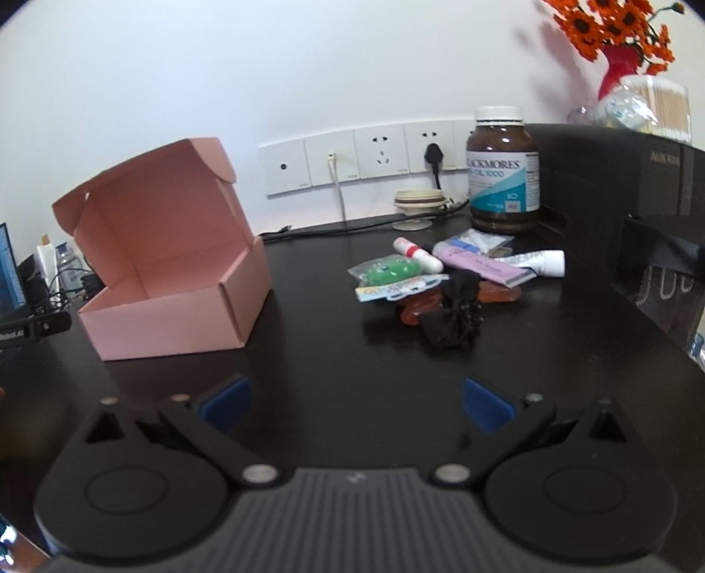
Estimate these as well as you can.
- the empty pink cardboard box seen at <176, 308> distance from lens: 22.7 cm
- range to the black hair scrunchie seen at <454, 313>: 21.0 cm
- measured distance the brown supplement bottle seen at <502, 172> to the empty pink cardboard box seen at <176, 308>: 37.3 cm
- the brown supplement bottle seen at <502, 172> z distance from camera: 34.0 cm
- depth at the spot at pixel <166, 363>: 24.0 cm
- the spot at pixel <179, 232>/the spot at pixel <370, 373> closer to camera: The spot at pixel <370, 373>
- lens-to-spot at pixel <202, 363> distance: 23.5 cm
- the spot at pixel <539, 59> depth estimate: 40.8 cm
